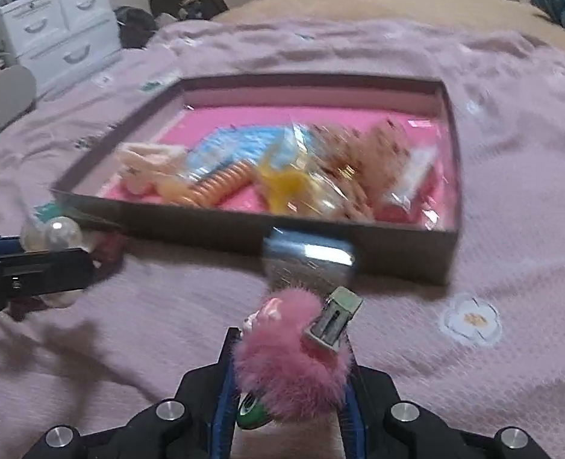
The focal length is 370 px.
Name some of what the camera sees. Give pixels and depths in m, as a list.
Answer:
- fluffy pink hair clip (290, 377): 0.089 m

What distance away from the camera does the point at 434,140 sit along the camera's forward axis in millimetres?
304

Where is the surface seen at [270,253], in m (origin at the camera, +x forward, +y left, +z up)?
(0.189, 0.006, -0.012)

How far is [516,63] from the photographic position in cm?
41.9

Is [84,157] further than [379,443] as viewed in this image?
Yes

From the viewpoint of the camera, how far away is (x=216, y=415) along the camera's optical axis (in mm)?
76

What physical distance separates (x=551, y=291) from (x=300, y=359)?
0.166 metres

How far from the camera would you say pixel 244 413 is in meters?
0.093

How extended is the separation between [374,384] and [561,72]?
0.592 meters

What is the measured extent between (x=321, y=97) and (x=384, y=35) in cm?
27.0

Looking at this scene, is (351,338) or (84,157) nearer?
(351,338)

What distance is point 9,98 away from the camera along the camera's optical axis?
0.966m

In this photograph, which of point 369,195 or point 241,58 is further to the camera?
point 241,58

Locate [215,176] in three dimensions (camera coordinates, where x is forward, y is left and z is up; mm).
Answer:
(270, 50, 39)

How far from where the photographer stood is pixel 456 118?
1.051 ft

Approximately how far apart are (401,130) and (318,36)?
0.440 meters

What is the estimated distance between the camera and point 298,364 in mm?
90

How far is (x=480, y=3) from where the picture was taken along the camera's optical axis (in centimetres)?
102.3
